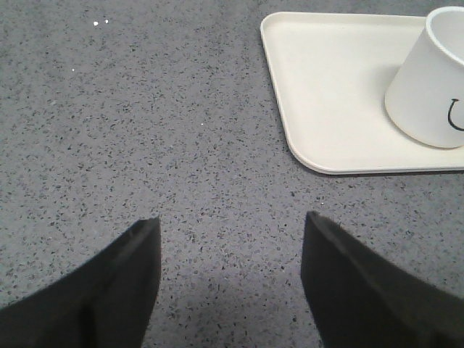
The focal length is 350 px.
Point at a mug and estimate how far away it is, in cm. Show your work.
Pixel: (424, 96)
Endpoints: (424, 28), (424, 142)
Size in the image = 142 - 28 = 114 px
Actual size ≈ 9.6 cm
Depth = focal length * actual size / size in the image = 350 * 9.6 / 114 = 29.5 cm
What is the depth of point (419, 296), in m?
0.072
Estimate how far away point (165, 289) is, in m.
0.228
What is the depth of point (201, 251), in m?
0.245
